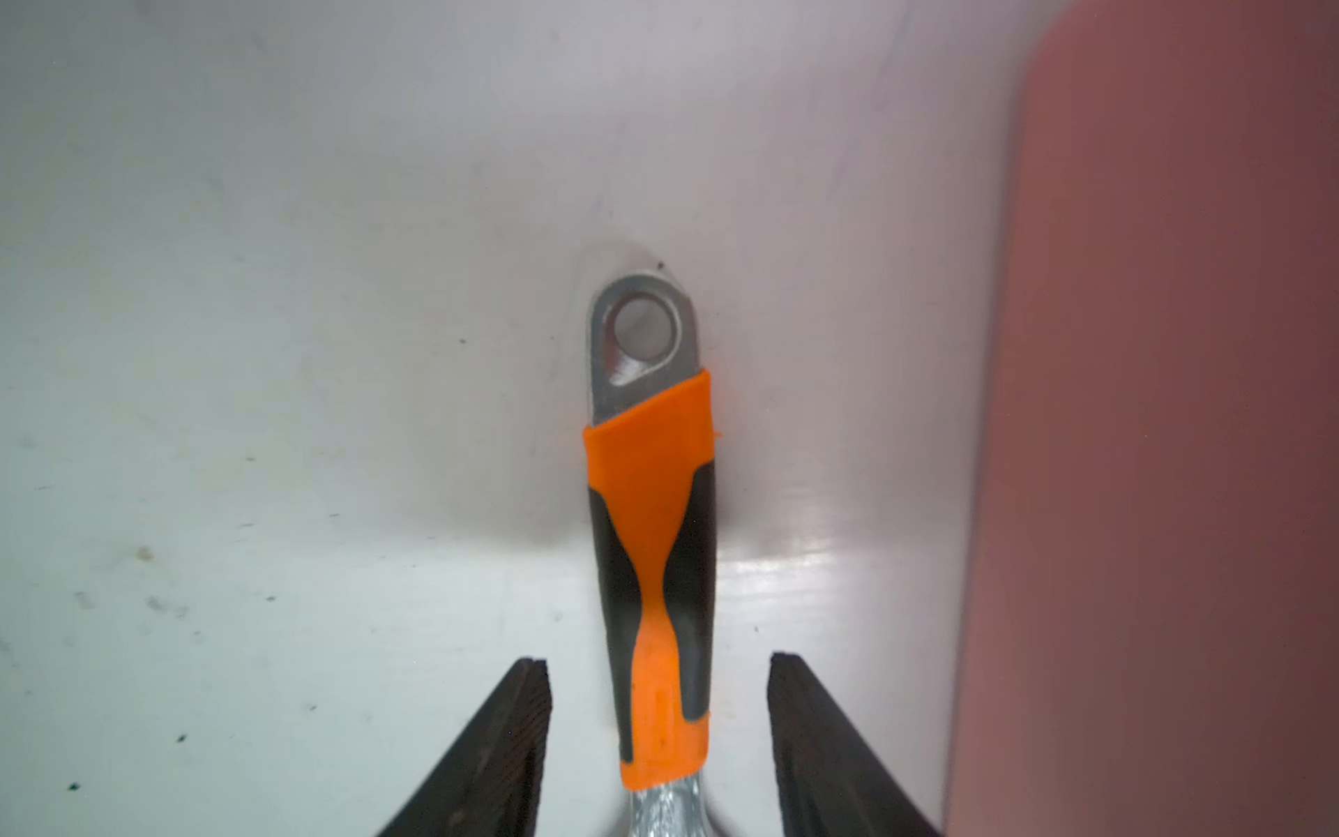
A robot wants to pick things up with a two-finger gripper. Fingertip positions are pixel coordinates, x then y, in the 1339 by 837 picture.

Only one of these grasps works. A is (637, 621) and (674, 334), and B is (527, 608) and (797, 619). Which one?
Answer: B

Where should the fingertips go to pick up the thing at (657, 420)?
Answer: [[554, 550], [761, 551]]

